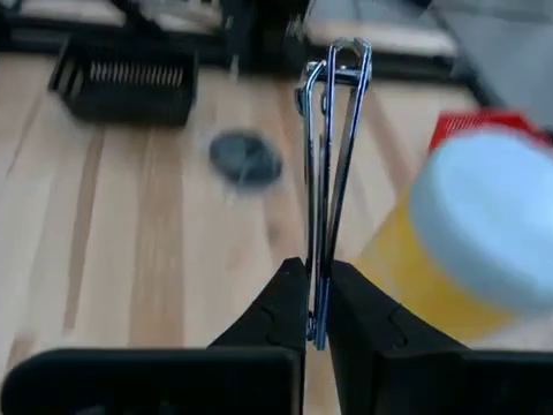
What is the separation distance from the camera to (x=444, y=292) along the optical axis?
0.652ft

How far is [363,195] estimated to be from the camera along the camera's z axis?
466 millimetres

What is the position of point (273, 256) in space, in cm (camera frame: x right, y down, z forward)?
(-0.3, 5.1, 39.1)

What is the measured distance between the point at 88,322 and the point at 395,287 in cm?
25.6

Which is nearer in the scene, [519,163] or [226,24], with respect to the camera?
[519,163]

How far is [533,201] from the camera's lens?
194 millimetres

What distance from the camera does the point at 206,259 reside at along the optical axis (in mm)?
374

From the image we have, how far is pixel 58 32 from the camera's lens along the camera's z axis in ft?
1.692

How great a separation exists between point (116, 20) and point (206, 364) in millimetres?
640

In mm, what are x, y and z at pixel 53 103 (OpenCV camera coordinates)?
(-272, -127, 456)

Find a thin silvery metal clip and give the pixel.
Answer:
(328, 173)

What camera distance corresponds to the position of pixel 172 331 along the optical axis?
327 millimetres

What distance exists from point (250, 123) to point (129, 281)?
0.259 meters

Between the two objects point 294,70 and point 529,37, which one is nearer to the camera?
point 294,70

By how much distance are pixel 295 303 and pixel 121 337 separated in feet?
0.958

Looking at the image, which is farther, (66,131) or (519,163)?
(66,131)

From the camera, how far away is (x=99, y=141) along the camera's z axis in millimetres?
434

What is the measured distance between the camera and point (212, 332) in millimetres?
333
